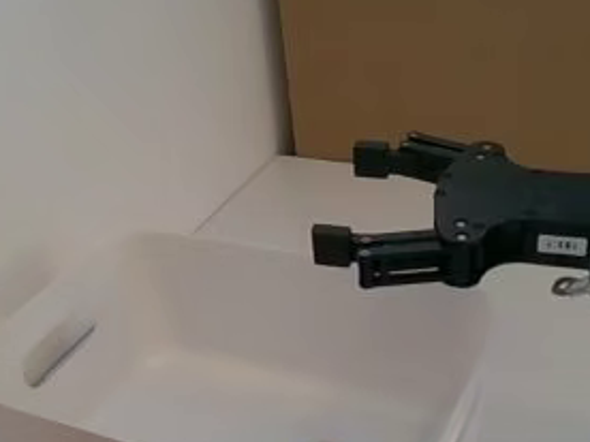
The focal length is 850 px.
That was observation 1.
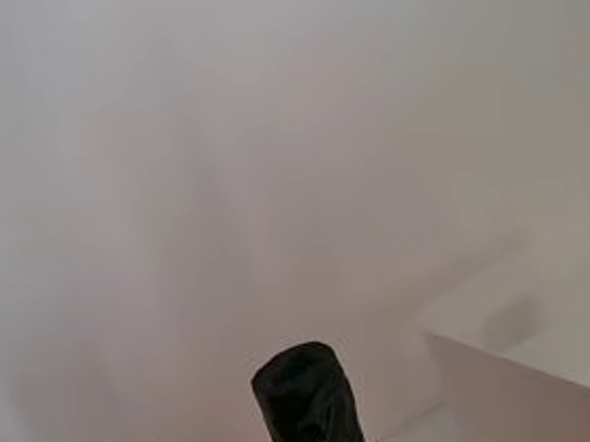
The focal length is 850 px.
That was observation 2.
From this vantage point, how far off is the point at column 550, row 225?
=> Roughly 685 millimetres.
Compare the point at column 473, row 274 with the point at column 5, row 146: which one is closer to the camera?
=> The point at column 5, row 146.
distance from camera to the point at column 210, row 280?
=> Roughly 542 millimetres.
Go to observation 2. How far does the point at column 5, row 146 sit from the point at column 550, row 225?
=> Roughly 427 millimetres.
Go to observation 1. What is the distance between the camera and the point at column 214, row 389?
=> Roughly 634 millimetres.
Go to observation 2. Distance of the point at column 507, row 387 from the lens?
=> Roughly 463 millimetres.
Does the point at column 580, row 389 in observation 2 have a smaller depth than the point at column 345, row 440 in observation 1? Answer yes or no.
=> Yes.
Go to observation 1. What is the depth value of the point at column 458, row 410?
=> Roughly 439 millimetres.
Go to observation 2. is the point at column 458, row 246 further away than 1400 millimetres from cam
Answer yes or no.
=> No.
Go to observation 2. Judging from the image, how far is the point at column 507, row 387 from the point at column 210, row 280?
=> Roughly 197 millimetres.
